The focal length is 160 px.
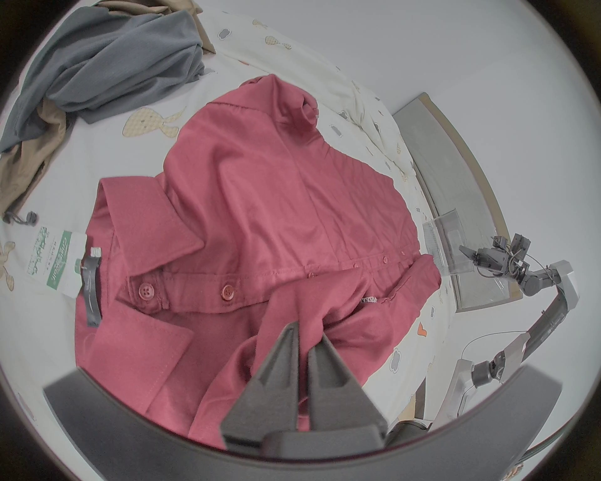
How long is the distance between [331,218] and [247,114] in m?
0.17

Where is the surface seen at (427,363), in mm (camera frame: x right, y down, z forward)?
(349, 337, 307)

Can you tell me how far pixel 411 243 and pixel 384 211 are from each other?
0.14 m

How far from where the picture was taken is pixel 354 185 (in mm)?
301

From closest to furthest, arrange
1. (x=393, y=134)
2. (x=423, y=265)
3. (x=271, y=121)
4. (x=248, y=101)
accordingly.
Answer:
1. (x=248, y=101)
2. (x=271, y=121)
3. (x=423, y=265)
4. (x=393, y=134)

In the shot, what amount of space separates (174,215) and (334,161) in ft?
0.88

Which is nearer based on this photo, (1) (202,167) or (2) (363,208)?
(1) (202,167)

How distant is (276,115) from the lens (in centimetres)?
18.2

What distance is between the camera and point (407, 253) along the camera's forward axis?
1.163 feet

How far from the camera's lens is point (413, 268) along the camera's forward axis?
0.32 meters

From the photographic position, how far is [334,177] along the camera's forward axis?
0.843 ft

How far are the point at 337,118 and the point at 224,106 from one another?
416 millimetres

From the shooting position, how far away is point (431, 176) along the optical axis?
851mm

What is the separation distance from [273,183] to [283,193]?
15 millimetres

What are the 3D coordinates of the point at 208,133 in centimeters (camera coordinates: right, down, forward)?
(-9.1, -10.5, 12.9)

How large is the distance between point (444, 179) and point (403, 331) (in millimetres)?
1069

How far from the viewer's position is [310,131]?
0.700ft

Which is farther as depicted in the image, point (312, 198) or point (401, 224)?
point (401, 224)

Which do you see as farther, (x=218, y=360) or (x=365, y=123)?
(x=365, y=123)

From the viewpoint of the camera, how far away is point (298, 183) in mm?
188

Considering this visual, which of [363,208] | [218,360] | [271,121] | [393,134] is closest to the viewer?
[218,360]

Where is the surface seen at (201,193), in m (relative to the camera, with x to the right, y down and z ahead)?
(-0.070, -0.034, 0.101)

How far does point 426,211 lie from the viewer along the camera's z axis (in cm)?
71.1
